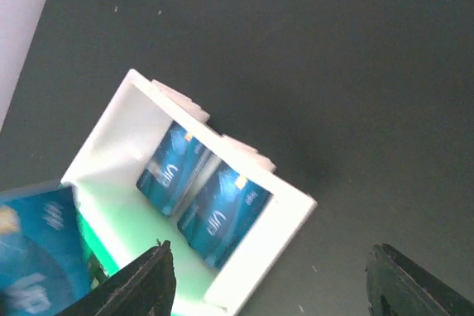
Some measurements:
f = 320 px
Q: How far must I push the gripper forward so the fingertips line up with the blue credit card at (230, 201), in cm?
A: I'd say 14.8 cm.
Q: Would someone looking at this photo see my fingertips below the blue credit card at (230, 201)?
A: Yes.
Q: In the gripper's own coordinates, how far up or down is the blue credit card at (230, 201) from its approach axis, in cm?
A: It's 8.8 cm down.
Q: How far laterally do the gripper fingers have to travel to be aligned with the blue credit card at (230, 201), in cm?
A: Roughly 2.9 cm to the left.
